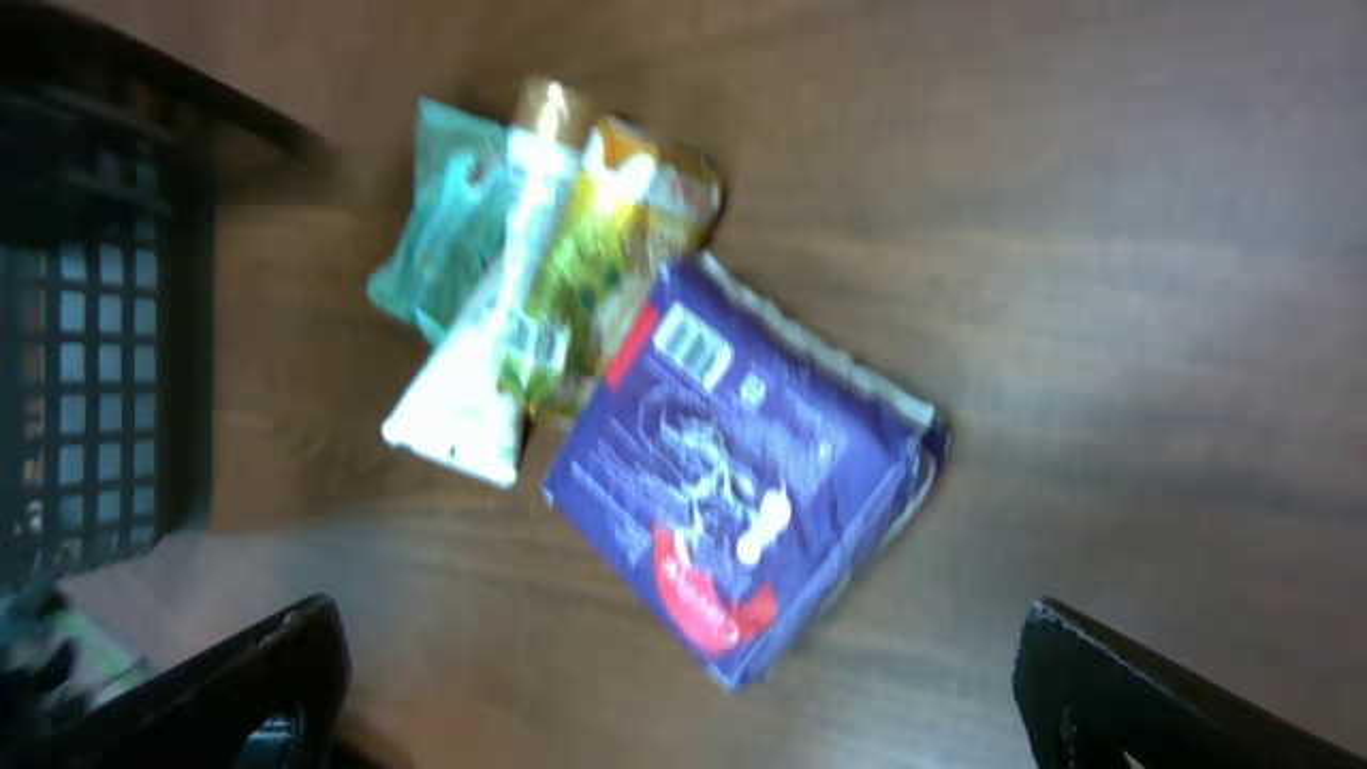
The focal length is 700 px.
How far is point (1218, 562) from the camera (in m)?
0.230
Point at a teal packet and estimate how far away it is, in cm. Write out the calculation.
Location: (419, 287)
Edge pixels: (417, 327), (476, 117)
Span in pixels = √((476 − 417)² + (327 − 117)²) = 218 px
Actual span ≈ 12.2 cm
Distance = focal length × actual span ÷ span in pixels = 700 × 12.2 ÷ 218 = 39.2 cm
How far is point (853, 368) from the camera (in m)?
0.295
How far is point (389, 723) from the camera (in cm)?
45.9
